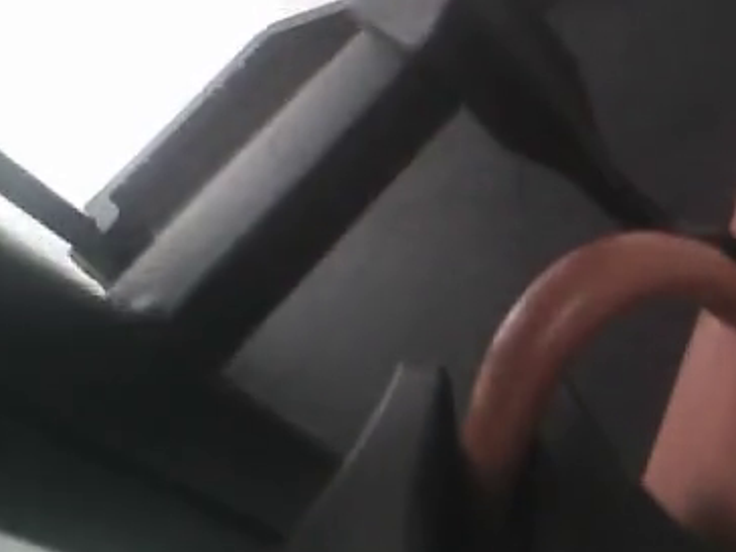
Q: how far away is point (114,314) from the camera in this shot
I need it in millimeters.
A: Approx. 102 millimeters
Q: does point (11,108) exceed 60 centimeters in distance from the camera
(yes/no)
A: Yes
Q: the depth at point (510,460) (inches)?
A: Approx. 3.7 inches
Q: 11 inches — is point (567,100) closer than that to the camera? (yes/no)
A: Yes
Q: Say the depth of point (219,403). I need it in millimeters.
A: Approx. 115 millimeters
